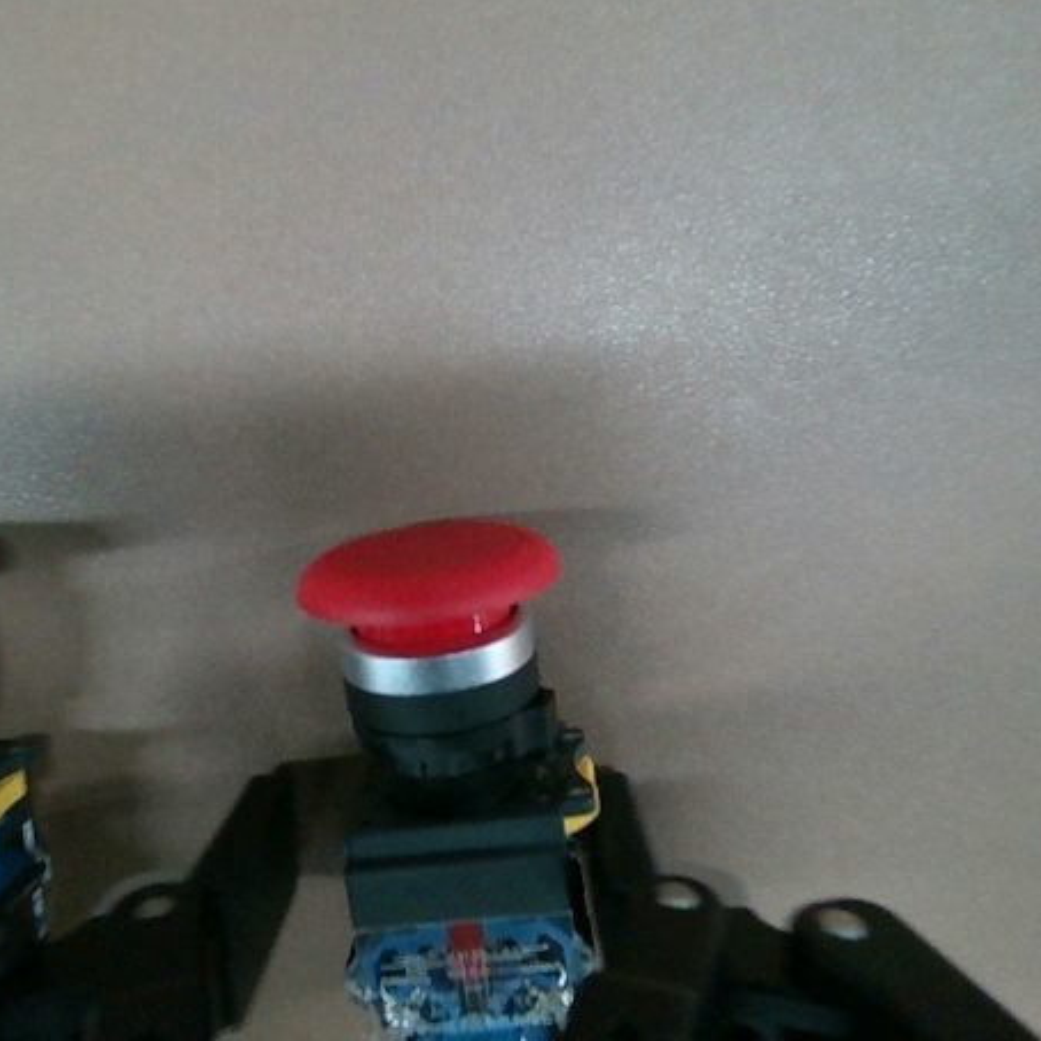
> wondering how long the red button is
38 mm
